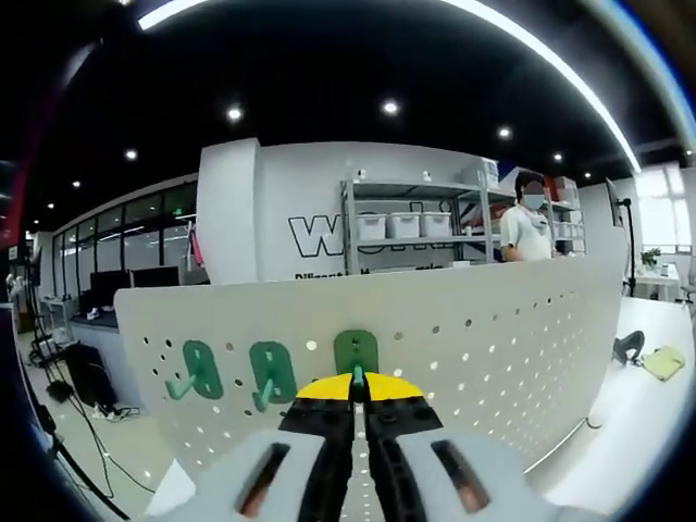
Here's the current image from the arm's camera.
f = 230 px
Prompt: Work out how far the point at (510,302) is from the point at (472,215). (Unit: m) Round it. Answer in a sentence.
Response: From the point at (510,302) to the point at (472,215) it is 3.07 m.

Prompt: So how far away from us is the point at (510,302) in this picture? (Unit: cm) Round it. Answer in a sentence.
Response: Looking through the camera, the point at (510,302) is about 14 cm away.

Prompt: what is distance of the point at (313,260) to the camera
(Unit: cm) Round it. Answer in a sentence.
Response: The point at (313,260) appears at a camera distance of 252 cm.

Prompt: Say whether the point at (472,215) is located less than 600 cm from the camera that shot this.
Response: Yes.

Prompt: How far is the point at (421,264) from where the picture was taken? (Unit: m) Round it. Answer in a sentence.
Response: The distance between the lens and the point at (421,264) is 2.67 m.

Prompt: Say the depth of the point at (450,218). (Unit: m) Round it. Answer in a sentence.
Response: The range from the camera to the point at (450,218) is 2.75 m.

